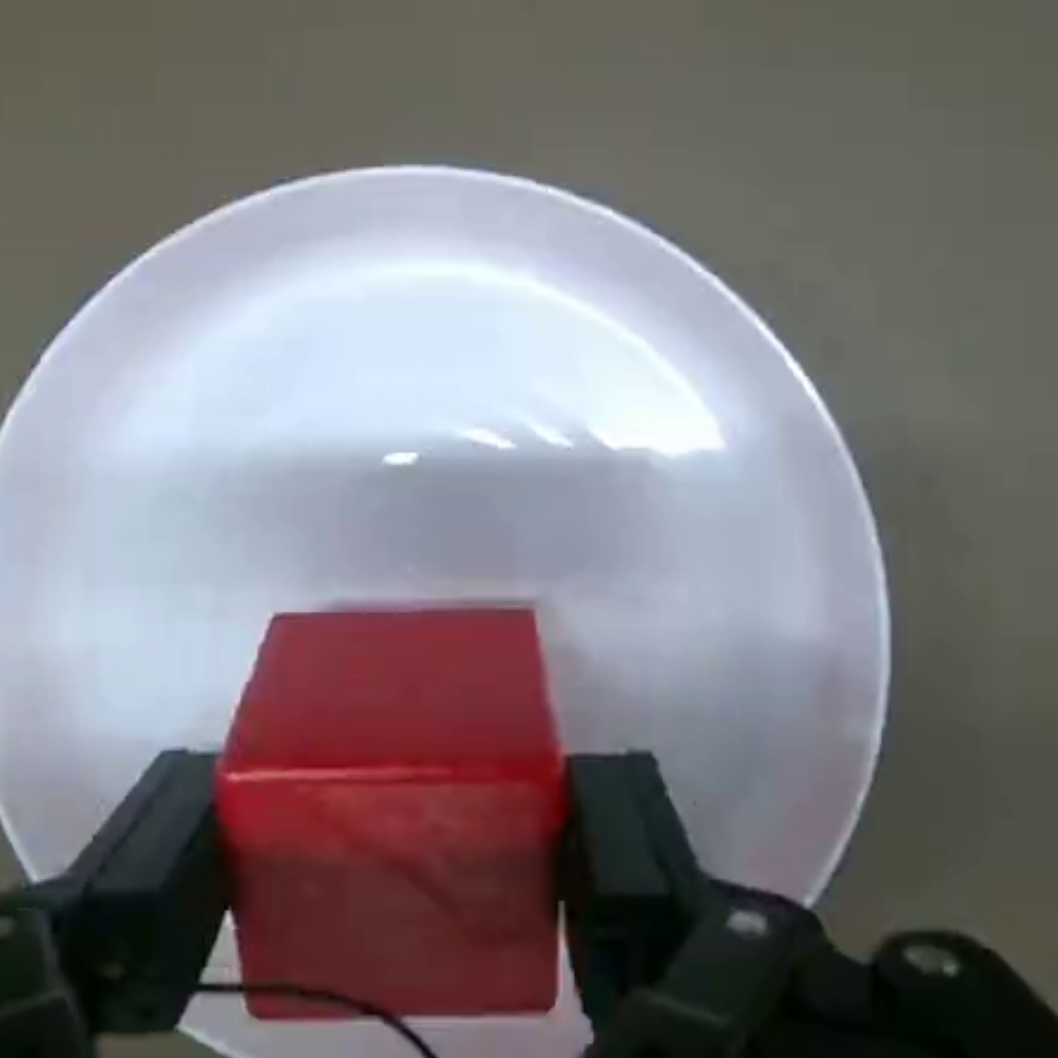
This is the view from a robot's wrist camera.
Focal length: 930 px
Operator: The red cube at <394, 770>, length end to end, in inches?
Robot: 2.6 in.
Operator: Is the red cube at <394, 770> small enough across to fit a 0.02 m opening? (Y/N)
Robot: N.
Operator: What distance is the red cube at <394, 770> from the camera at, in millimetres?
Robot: 125 mm.
